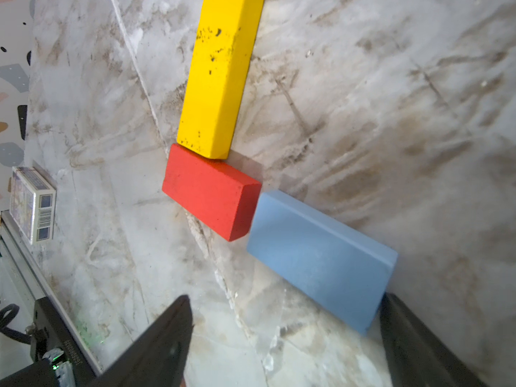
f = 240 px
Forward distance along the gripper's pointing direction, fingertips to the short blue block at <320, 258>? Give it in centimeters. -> 0.8 centimeters.
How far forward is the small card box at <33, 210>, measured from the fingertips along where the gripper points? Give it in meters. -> 0.154 meters.
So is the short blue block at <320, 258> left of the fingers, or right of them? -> Right.
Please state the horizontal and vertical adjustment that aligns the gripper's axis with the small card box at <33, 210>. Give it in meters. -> 0.281 meters left, then 0.067 meters down.
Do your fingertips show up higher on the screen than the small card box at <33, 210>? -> No.
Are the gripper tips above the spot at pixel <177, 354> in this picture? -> Yes.
